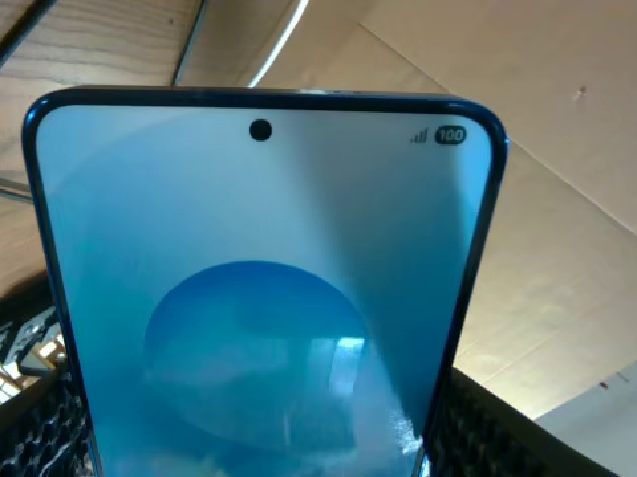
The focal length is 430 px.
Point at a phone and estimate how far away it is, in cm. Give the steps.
Position in the image: (264, 219)
Edge pixels: (50, 280), (471, 285)
Size in pixels = √((471 − 50)² + (285 − 280)²) = 421 px
Actual size ≈ 7.4 cm
Depth = focal length × actual size ÷ size in pixels = 430 × 7.4 ÷ 421 = 7.6 cm
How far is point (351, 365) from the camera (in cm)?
8.2
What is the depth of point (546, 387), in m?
0.862
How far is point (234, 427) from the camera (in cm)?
8.9
